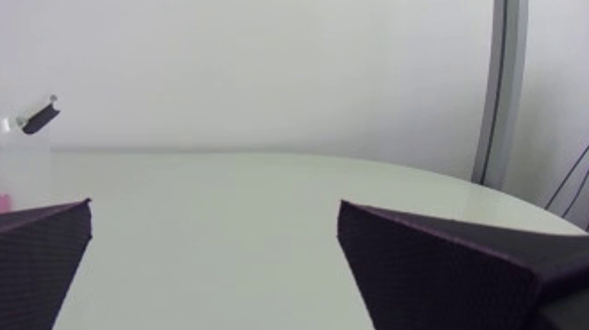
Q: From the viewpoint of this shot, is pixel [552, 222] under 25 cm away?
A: No.
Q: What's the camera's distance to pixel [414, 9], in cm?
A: Seen from the camera, pixel [414, 9] lies at a depth of 81.8 cm.
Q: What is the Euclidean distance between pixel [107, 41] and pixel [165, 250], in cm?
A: In the real scene, pixel [107, 41] and pixel [165, 250] are separated by 45.7 cm, point to point.
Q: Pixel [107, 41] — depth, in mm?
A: The distance from the camera to pixel [107, 41] is 694 mm.
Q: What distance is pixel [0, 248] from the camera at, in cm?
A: The range from the camera to pixel [0, 248] is 5.6 cm.
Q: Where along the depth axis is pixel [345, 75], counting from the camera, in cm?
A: Relative to the camera, pixel [345, 75] sits at a depth of 83.4 cm.
